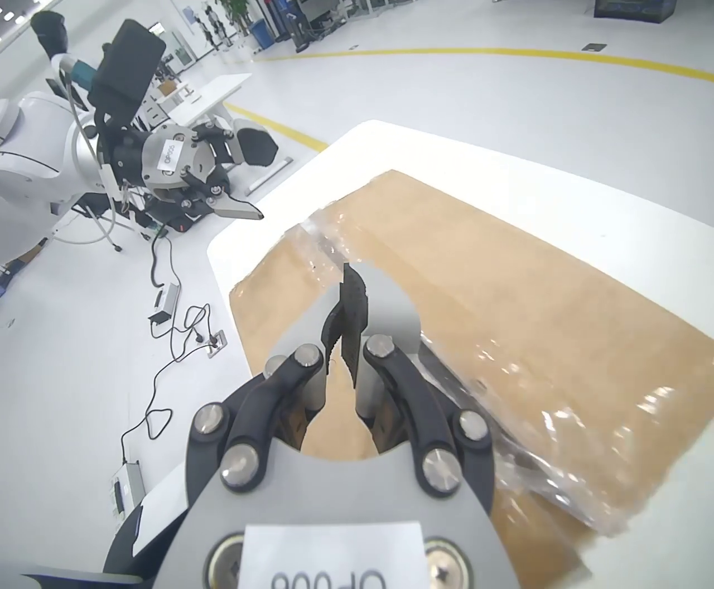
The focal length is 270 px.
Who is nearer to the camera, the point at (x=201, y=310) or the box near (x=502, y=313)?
box near (x=502, y=313)
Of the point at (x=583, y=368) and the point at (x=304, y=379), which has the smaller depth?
point at (x=304, y=379)
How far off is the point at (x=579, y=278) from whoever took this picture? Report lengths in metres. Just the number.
0.159
